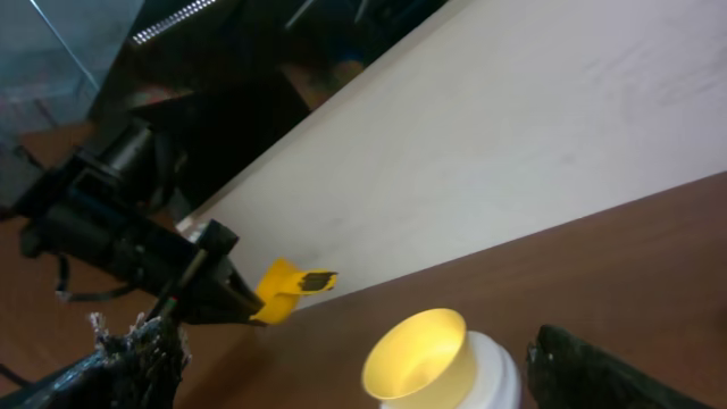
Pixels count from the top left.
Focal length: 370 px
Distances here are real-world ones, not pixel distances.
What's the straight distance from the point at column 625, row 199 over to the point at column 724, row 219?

137 millimetres

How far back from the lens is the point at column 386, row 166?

690 millimetres

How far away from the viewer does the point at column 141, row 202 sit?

331 millimetres

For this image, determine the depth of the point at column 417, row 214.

704 millimetres

